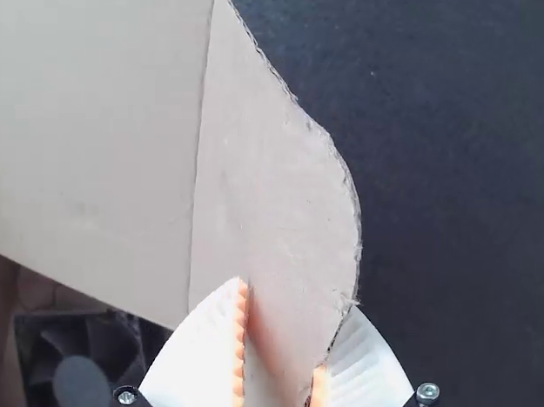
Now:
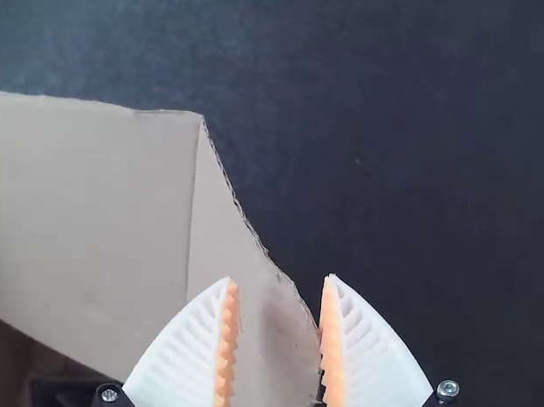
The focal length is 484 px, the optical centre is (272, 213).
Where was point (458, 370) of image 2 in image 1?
[484, 301]
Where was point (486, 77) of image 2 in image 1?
[504, 2]
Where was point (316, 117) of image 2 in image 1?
[328, 28]
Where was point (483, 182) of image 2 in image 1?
[505, 102]
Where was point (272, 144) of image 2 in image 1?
[282, 54]
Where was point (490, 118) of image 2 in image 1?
[509, 41]
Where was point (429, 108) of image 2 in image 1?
[447, 25]
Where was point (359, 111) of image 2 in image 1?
[373, 24]
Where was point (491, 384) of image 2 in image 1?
[518, 318]
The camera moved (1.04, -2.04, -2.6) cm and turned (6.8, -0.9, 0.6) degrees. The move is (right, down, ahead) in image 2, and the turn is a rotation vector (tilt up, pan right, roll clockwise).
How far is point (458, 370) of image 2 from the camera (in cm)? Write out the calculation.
Same point in image 1: (484, 301)
Lens distortion: too large to triangulate
Estimated depth ≈ 26.2 cm
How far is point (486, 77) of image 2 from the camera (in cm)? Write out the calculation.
Same point in image 1: (504, 2)
Lens distortion: too large to triangulate
Estimated depth ≈ 33.0 cm
